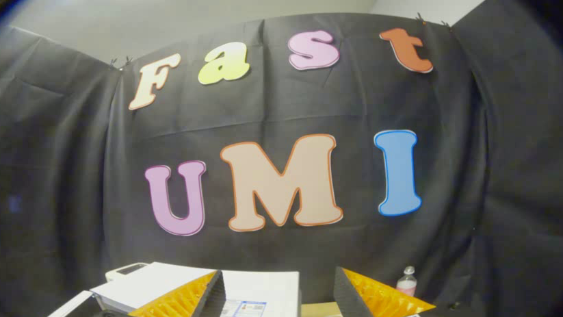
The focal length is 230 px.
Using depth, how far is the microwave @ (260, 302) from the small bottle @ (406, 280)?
About 0.434 meters apart.

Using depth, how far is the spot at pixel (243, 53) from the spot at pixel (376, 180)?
About 0.738 meters apart.

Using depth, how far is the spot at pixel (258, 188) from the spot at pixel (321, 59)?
About 0.575 meters apart.

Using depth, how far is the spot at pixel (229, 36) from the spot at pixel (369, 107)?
About 0.702 meters apart.

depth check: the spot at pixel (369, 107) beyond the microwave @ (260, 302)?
yes

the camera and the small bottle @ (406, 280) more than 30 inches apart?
no

